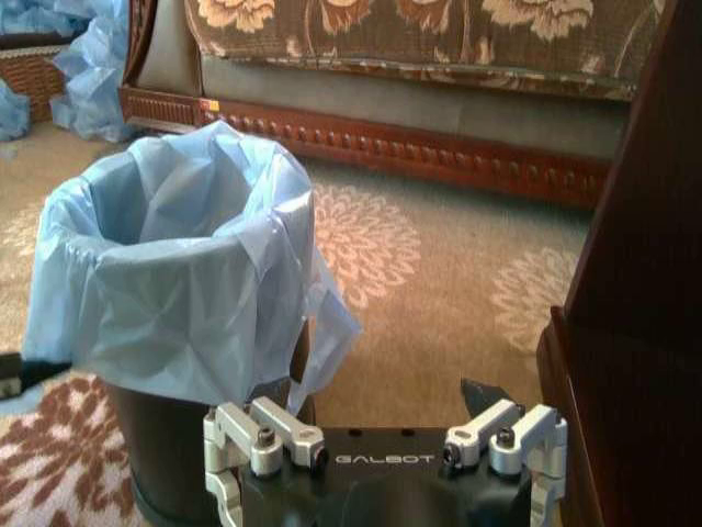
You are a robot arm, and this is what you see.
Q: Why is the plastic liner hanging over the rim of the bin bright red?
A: It isn't red; it's light blue.
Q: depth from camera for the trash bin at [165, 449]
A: roughly 32.9 centimeters
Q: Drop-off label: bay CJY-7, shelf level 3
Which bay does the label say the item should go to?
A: Bay CJY-7
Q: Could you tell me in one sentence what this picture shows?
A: A robot gripper is held over a patterned carpet beside a dark bin lined with a light blue plastic bag, with carved wooden furniture and floral fabric behind it.
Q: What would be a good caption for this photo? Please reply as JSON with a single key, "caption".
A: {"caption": "A robot gripper beside a lined bin on a patterned carpet"}
